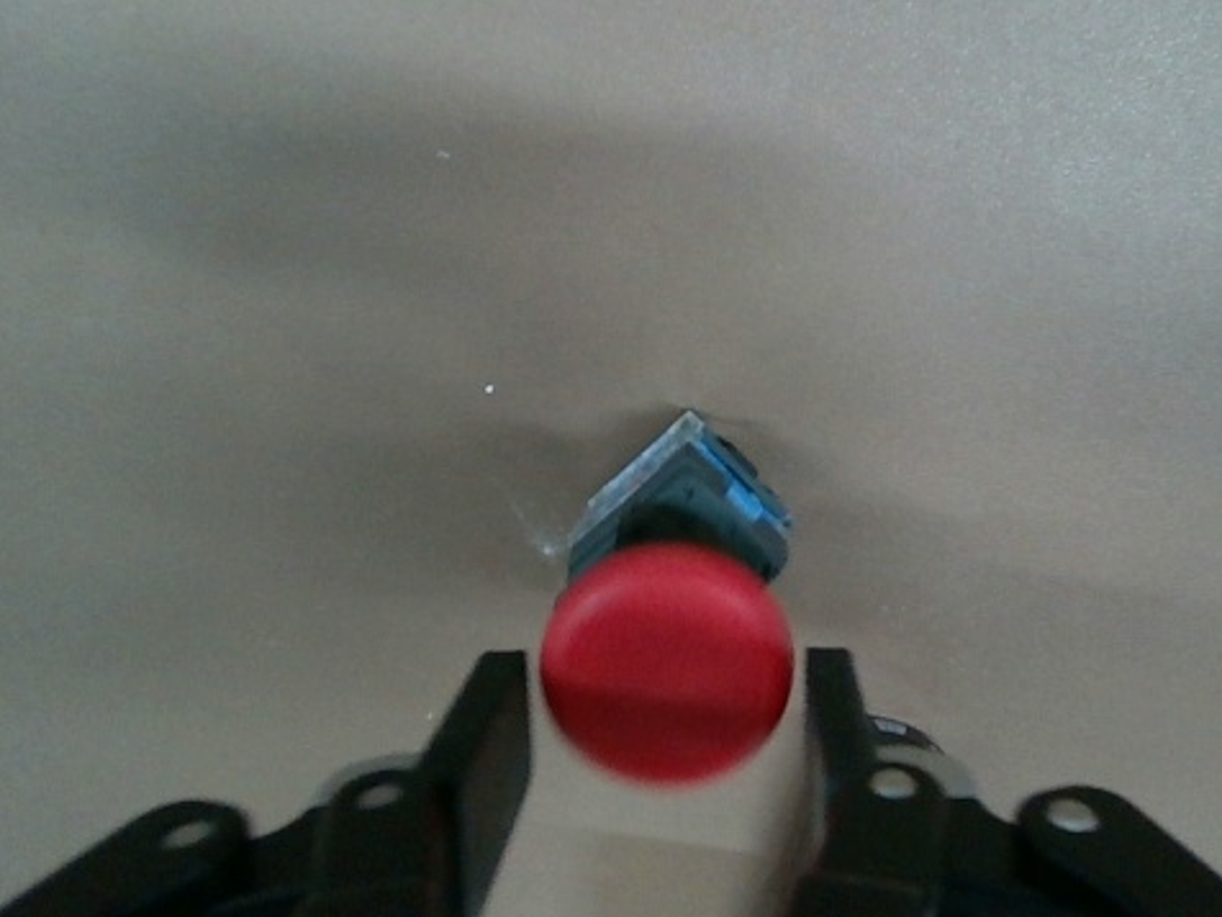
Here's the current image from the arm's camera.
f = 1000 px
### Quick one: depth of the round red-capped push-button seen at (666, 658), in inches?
Around 5.7 in.

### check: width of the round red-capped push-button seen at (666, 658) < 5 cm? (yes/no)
yes

